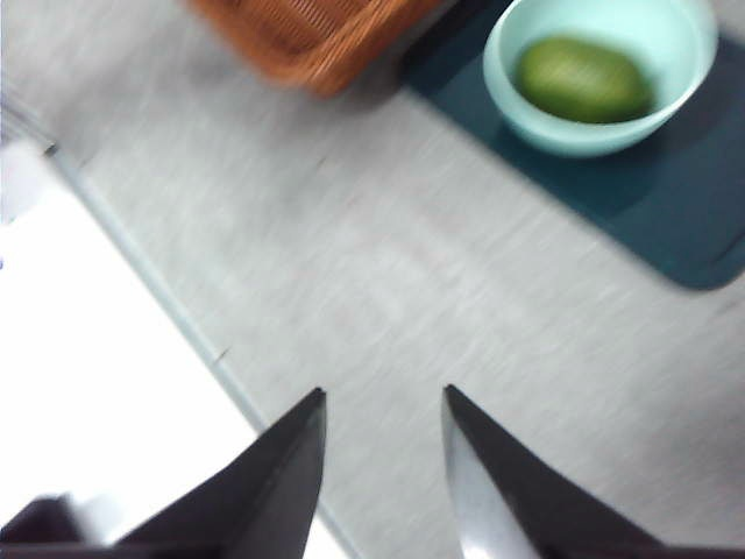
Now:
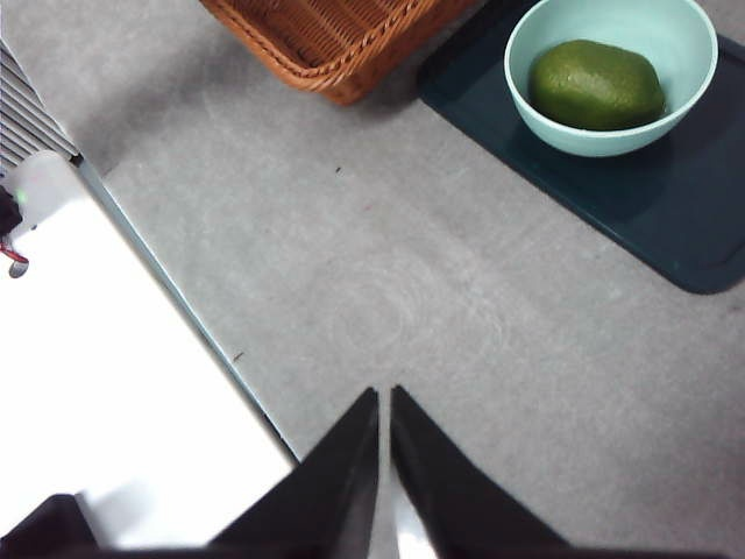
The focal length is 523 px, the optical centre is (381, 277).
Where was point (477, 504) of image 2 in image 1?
on the gripper
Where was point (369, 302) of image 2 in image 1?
[356, 299]
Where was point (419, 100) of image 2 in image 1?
[402, 91]
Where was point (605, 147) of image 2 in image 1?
[596, 141]
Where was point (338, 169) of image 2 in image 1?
[320, 162]
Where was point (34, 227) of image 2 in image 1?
[11, 220]
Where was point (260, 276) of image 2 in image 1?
[243, 273]
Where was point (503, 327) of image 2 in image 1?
[492, 325]
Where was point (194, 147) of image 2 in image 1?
[173, 137]
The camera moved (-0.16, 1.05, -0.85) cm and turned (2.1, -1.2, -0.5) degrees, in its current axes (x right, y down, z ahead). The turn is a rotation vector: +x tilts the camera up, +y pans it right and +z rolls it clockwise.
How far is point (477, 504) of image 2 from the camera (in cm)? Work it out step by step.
Same point in image 1: it moves with the camera, so can't triangulate
Depth: about 7.4 cm
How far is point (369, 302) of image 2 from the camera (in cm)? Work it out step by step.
Same point in image 1: (356, 299)
Lens distortion: small
Corrected for the turn = (356, 299) rotated by (-2.1, 1.2, 0.5) degrees = (367, 318)
Disparity in y = 318 - 302 = 16 px
Pixels from centre = 318 - 277 = 41 px
Depth = (focal length * move down - pixels from centre * move ahead) / disparity = (523 * 1.05 - 41 * (-0.85)) / 16 = (549.15 - (-34.85)) / 16 = 584 / 16 = 36.5 cm
